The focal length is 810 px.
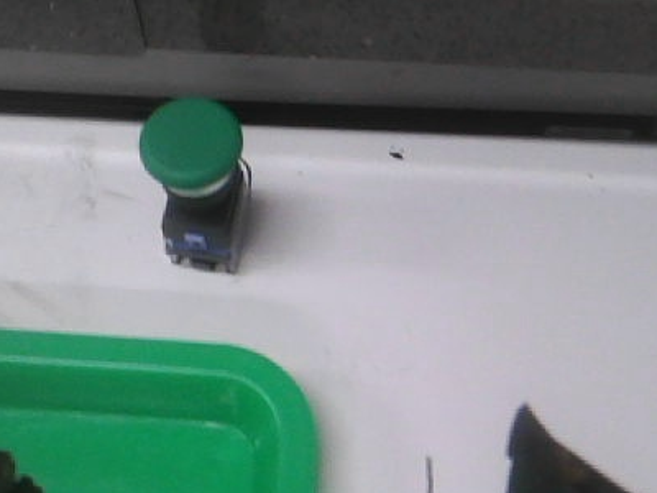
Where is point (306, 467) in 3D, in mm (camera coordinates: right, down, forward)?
(-8, 79, 287)

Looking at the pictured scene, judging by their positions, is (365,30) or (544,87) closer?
(365,30)

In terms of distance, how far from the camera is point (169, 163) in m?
0.290

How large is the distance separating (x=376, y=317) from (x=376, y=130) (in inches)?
3.85

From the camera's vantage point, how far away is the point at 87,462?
0.308 m

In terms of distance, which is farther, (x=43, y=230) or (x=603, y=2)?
(x=43, y=230)

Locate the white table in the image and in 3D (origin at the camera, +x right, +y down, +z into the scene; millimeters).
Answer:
(552, 288), at (95, 18, 358)

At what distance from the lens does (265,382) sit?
298 mm

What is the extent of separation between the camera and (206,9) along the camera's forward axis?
0.315 m

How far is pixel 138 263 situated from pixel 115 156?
0.195 ft

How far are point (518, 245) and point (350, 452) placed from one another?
0.396 ft

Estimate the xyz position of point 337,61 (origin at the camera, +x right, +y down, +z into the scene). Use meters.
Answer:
(0.004, -0.080, 0.357)

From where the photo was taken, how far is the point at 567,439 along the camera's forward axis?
1.075 feet

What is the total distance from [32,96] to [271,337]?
17.1 centimetres

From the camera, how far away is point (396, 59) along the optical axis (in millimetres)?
341

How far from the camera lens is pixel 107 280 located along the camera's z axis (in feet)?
1.135

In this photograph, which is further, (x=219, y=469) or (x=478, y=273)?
(x=478, y=273)

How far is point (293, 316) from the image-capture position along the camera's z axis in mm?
344
